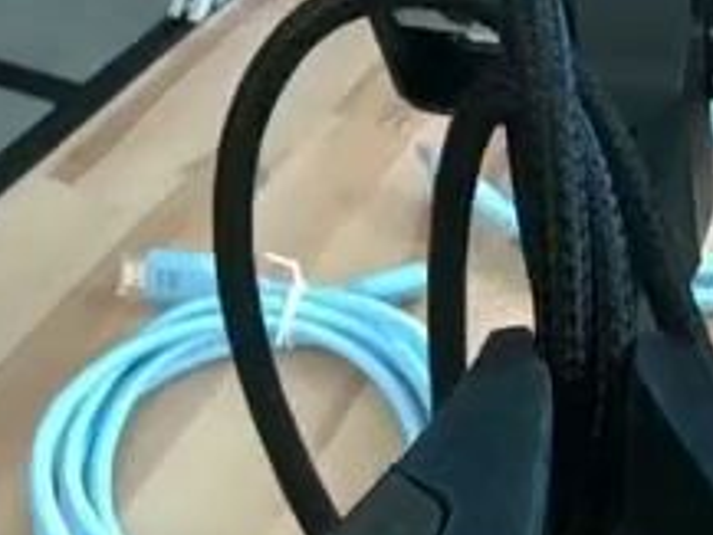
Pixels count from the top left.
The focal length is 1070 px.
* **greater camera distance (pixel (287, 533), pixel (31, 159)):** pixel (31, 159)
* **pixel (359, 198) range from camera (centimetres):** 44.7
* **nearer the camera, pixel (87, 132) or pixel (133, 349):** pixel (133, 349)
* **pixel (392, 329) range from camera (centimetres):** 37.6
* **range pixel (392, 329) to pixel (31, 159) (centimetres):** 19.9
